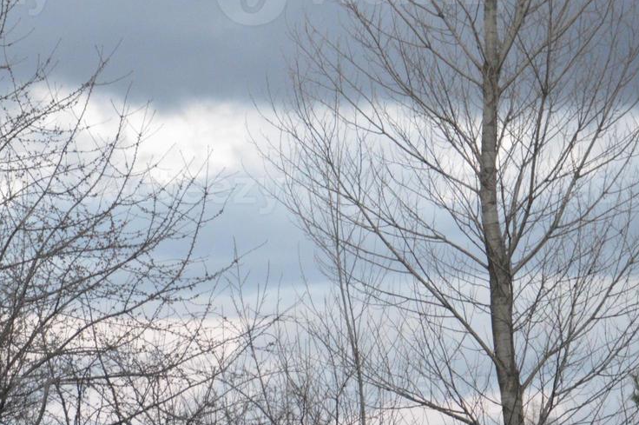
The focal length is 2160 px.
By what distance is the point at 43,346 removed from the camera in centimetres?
1702

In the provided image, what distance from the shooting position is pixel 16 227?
58.9ft

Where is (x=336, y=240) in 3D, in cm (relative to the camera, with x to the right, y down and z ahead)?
(12, 20, 1587)

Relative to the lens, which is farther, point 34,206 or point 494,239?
point 34,206

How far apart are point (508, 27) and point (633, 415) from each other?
304cm

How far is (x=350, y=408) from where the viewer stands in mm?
18952

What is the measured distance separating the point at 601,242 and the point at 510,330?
110 centimetres

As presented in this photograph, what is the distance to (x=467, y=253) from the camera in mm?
15471

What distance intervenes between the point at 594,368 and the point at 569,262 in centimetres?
79

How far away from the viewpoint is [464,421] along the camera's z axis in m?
15.2

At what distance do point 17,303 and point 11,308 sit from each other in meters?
0.07

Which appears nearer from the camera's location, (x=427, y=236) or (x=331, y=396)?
(x=427, y=236)

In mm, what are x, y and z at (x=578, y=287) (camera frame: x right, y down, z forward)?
(1882, 542, 15669)

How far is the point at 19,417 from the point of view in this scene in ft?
55.3

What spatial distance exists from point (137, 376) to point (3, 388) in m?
1.24

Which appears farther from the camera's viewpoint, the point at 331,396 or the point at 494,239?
the point at 331,396

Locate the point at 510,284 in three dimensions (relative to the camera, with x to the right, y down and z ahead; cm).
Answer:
(136, 51, 1531)

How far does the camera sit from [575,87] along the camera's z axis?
15843mm

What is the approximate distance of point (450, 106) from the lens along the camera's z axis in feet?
52.3

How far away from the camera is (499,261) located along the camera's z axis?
15.3m

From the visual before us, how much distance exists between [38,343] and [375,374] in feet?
9.37
